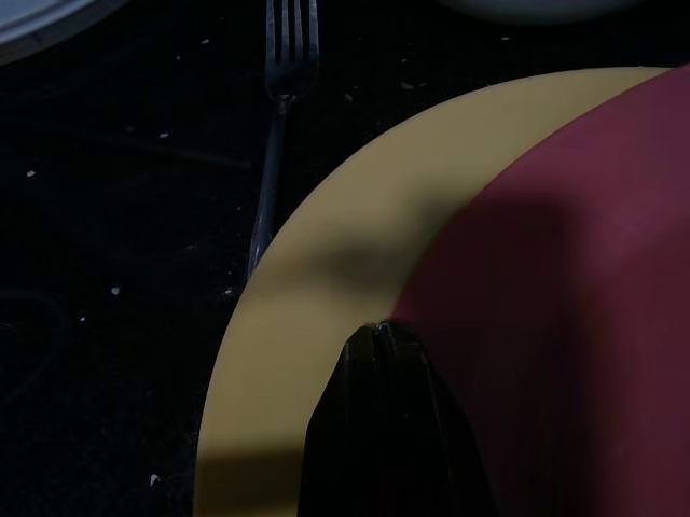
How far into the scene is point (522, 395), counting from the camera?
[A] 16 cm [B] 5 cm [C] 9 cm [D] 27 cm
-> [C] 9 cm
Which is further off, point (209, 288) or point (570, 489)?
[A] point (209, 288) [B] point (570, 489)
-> [A] point (209, 288)
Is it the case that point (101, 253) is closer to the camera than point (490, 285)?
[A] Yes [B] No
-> [B] No
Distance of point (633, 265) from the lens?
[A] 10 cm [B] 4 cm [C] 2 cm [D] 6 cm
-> [A] 10 cm
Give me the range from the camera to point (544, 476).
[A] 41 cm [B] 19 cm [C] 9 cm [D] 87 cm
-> [C] 9 cm
